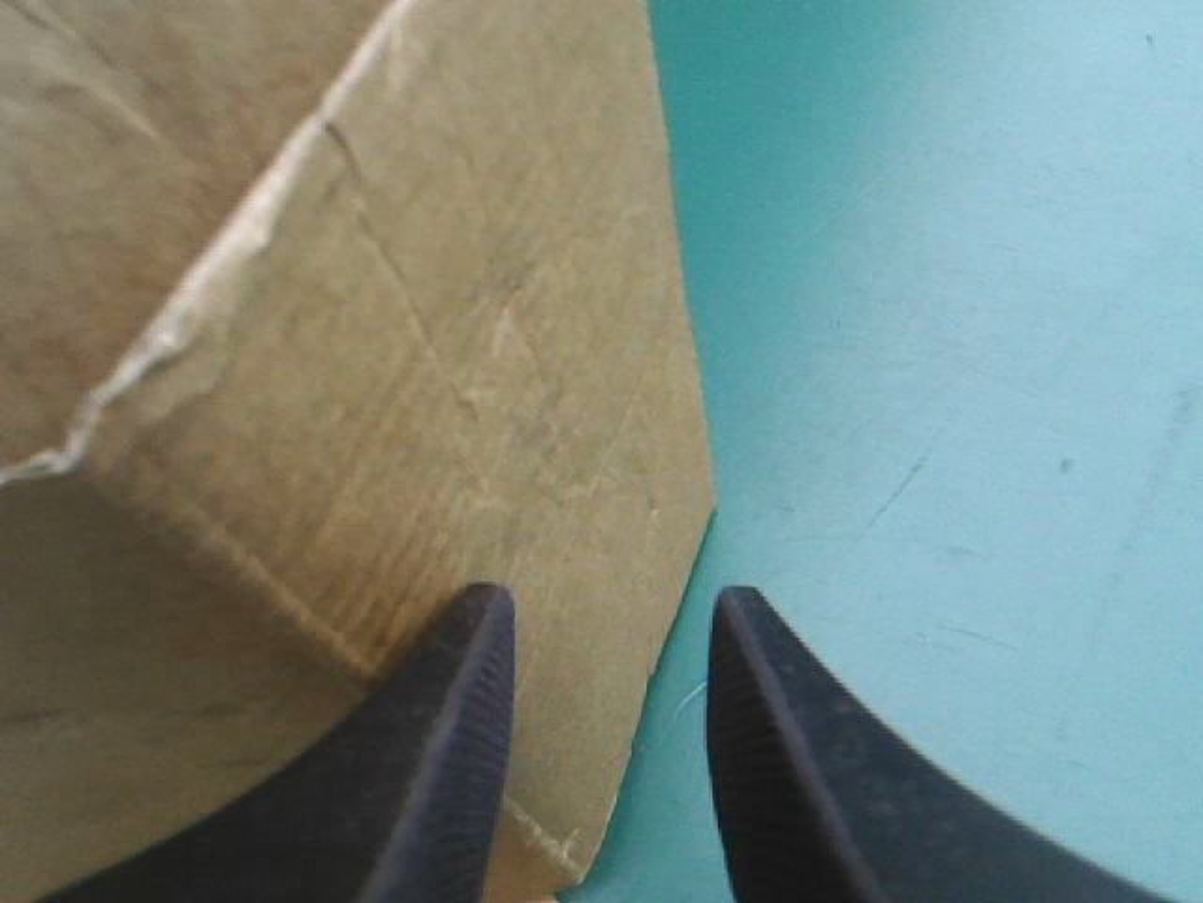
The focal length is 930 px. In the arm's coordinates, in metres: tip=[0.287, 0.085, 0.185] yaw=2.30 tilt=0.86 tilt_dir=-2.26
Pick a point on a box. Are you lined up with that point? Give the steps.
Box: pixel (378, 377)
Spot straight below the gripper: (685, 769)
Gap right in the picture ≈ -0.016 m
Gap up in the picture ≈ 0.015 m
Picture right, in the arm's axes = (cos(yaw), sin(yaw)) = (cos(2.30), sin(2.30)) = (-0.666, 0.746)
Picture up, in the arm's axes = (-sin(yaw), cos(yaw)) = (-0.746, -0.666)
Move = gap right * picture right + gap up * picture up = -0.016 * (-0.666, 0.746) + 0.015 * (-0.746, -0.666) = (-0.001, -0.022) m
New position = tip + move = (0.287, 0.085) + (-0.001, -0.022) = (0.286, 0.063) m
Distance to move = sqrt((-0.001)^2 + (-0.022)^2) = 0.022 m
Lined up (within 0.02 m)? 0.022 >= 0.02, so no
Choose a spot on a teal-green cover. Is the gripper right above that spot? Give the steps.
Teal-green cover: pixel (940, 283)
Spot straight below the gripper: (685, 769)
Gap right in the picture ≈ 0.081 m
Gap up in the picture ≈ 0.137 m
Picture right, in the arm's axes = (cos(yaw), sin(yaw)) = (cos(2.30), sin(2.30)) = (-0.666, 0.746)
Picture up, in the arm's axes = (-sin(yaw), cos(yaw)) = (-0.746, -0.666)
Move = gap right * picture right + gap up * picture up = 0.081 * (-0.666, 0.746) + 0.137 * (-0.746, -0.666) = (-0.156, -0.031) m
New position = tip + move = (0.287, 0.085) + (-0.156, -0.031) = (0.131, 0.054) m
Distance to move = sqrt((-0.156)^2 + (-0.031)^2) = 0.159 m
Lined up (within 0.02 m)? 0.159 >= 0.02, so no
